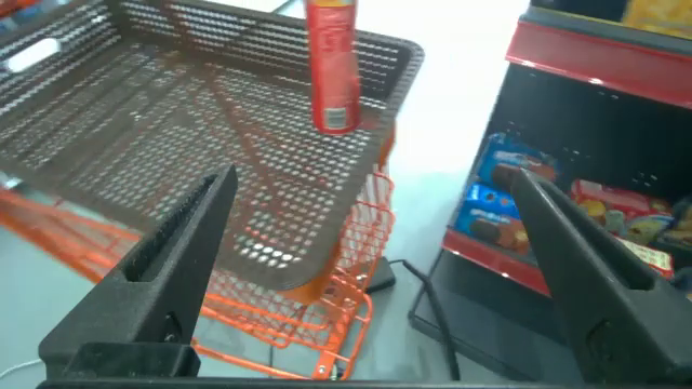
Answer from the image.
<question>is point (x=627, y=184) behind point (x=199, y=166) depth-wise
Answer yes or no.</question>
<answer>Yes</answer>
<question>I need to know if point (x=622, y=223) is closer than 100 centimeters to the camera. Answer yes or no.</question>
<answer>Yes</answer>
<question>Tell me if point (x=567, y=178) is farther away than point (x=56, y=170). Answer yes or no.</question>
<answer>Yes</answer>
<question>Say the depth of point (x=521, y=159). Measure in cm. Digits only.</question>
<answer>69.0</answer>
<question>Can you tell if point (x=283, y=240) is more than 30 centimeters away from the camera? Answer yes or no.</question>
<answer>Yes</answer>
<question>Compute the norm of the vector from point (x=627, y=184) to point (x=567, y=178). Measure in cm. Digits only.</question>
<answer>9.9</answer>
